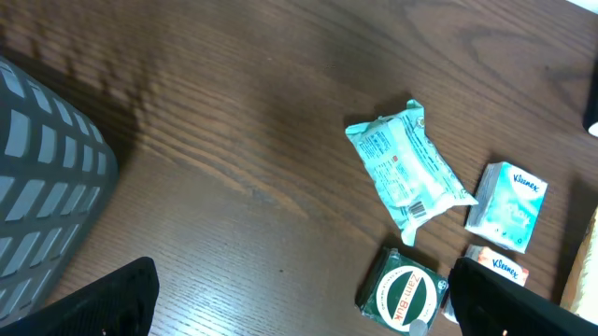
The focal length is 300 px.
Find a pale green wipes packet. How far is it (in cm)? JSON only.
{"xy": [420, 189], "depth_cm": 27.2}
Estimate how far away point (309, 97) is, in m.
0.312
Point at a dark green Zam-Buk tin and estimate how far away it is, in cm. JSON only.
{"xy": [404, 289], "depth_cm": 26.9}
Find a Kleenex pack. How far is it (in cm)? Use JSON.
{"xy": [511, 190], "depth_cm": 28.6}
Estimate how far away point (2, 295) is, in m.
0.181
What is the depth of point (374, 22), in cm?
33.1
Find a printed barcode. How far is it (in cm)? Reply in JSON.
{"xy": [416, 209], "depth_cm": 27.3}
